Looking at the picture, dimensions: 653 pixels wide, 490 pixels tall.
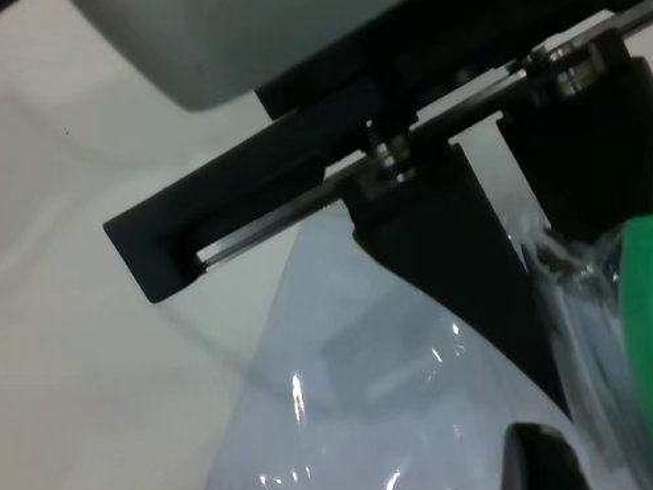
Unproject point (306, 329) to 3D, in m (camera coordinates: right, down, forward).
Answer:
(-0.007, 0.028, 0.264)

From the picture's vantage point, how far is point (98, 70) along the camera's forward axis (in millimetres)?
345

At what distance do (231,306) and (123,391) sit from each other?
0.047 m

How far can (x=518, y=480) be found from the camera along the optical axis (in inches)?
4.25

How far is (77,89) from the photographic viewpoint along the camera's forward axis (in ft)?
1.134

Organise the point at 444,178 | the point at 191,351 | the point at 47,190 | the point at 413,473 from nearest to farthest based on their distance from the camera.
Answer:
the point at 444,178 → the point at 413,473 → the point at 191,351 → the point at 47,190

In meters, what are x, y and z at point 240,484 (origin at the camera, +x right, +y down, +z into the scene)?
(-0.027, 0.075, 0.251)

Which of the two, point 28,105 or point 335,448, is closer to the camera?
point 335,448

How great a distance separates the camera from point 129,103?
1.088 feet

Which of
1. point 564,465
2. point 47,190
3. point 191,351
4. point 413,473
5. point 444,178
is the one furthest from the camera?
point 47,190

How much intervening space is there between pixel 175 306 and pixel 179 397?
1.32 inches

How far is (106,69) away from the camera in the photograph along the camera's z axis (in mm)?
344

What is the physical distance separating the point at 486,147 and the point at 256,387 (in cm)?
11.2

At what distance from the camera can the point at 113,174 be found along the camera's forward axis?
1.051ft

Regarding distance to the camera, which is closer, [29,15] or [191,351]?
[191,351]

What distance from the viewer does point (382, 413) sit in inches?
9.61

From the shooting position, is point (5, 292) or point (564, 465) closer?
point (564, 465)

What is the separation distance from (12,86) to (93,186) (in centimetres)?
7.5

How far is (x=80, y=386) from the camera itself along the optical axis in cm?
28.7

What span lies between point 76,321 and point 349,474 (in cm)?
12.2

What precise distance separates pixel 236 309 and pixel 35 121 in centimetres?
13.8

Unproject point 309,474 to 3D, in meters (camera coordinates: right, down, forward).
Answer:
(-0.005, 0.070, 0.244)

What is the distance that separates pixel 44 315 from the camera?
304mm
